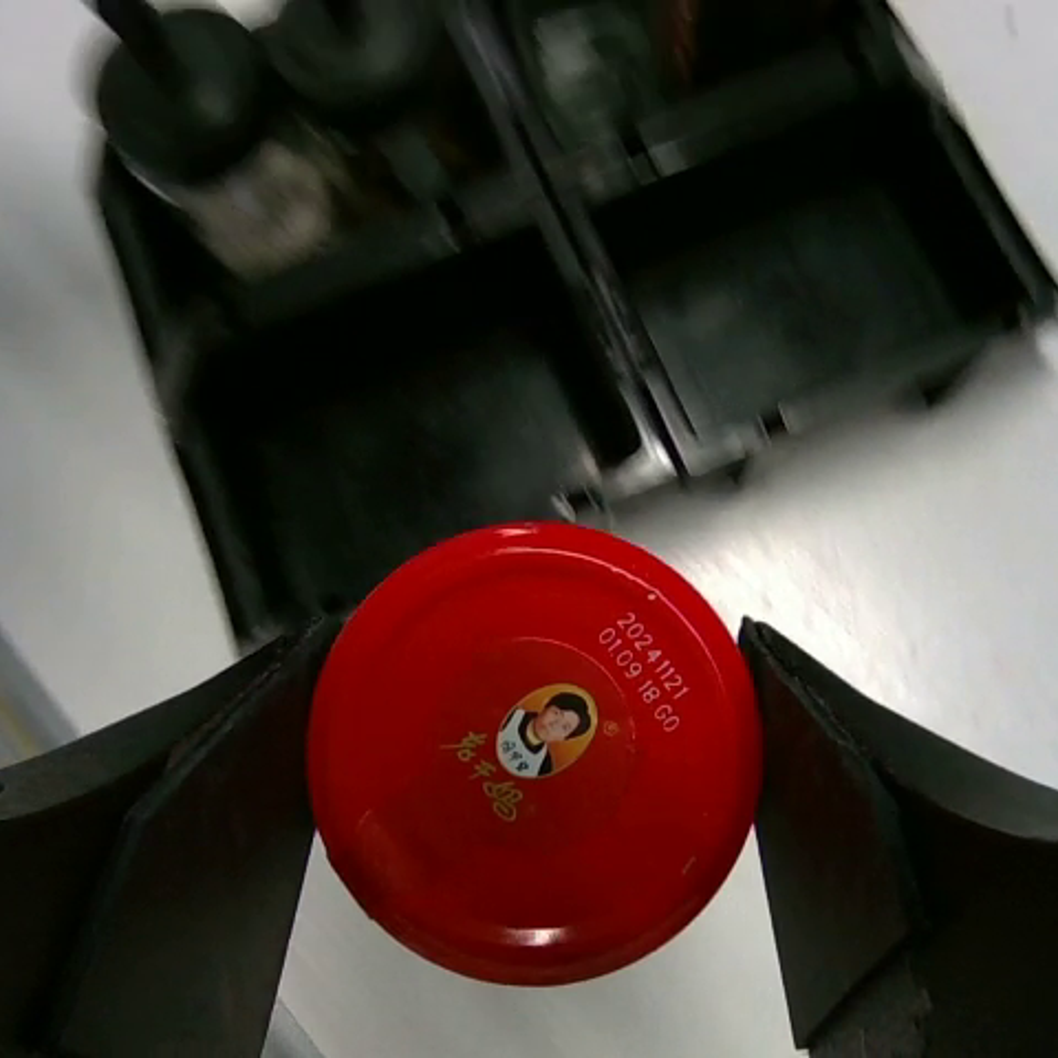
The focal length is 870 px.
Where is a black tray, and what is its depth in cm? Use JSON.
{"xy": [653, 296], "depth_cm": 38.1}
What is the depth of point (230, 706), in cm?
10.0
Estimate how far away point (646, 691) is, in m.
0.122
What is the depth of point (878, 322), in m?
0.380
